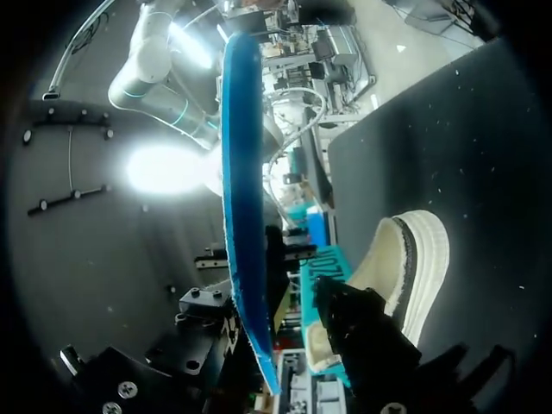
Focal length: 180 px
### farther from camera: the insole seen at <236, 199> or pixel <159, 172>?
Options: the insole seen at <236, 199> | pixel <159, 172>
pixel <159, 172>

### Let me know the depth of pixel <380, 184>.
Options: 0.366m | 0.161m | 0.243m | 0.550m
0.243m

### Work out how far the insole seen at <236, 199> is from the shoe seen at <404, 259>.
Options: 0.037m | 0.020m | 0.070m | 0.131m
0.131m

